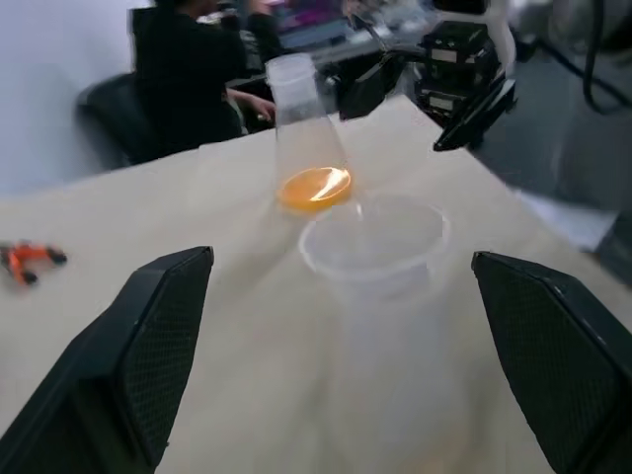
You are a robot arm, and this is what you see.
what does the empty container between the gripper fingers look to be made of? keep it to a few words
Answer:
translucent plastic
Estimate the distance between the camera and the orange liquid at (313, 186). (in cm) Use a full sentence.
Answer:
Relative to the camera, the orange liquid at (313, 186) sits at a depth of 47.4 centimetres.
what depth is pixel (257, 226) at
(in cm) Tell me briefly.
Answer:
From the lens, pixel (257, 226) is about 48.1 centimetres away.
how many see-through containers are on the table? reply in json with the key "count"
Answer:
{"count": 2}
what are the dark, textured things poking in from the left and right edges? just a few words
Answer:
the gripper's fingers
